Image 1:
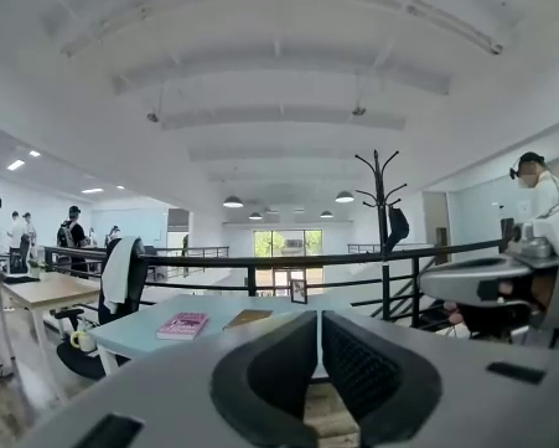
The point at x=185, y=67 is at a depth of 7.5 ft.
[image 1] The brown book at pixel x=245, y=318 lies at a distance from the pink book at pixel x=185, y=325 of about 0.9 ft.
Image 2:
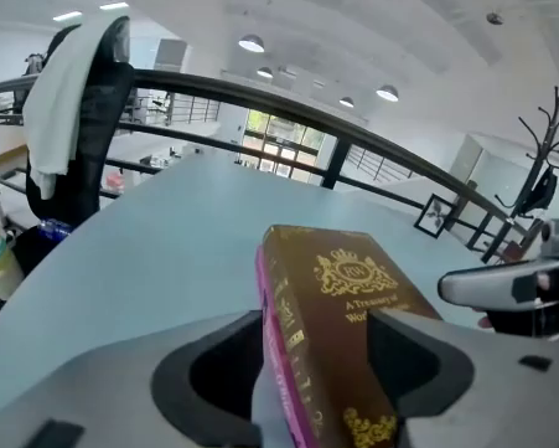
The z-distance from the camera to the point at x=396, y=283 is 0.6 ft.
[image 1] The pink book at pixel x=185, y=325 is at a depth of 2.5 ft.
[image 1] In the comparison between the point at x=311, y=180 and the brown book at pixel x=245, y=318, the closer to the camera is the brown book at pixel x=245, y=318.
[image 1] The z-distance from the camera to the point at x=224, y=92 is 9.8 ft.
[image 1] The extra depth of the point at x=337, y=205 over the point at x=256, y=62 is 16.2 ft.
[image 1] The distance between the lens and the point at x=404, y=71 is 6.3 ft.
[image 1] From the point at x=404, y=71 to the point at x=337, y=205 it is 18.0 ft.
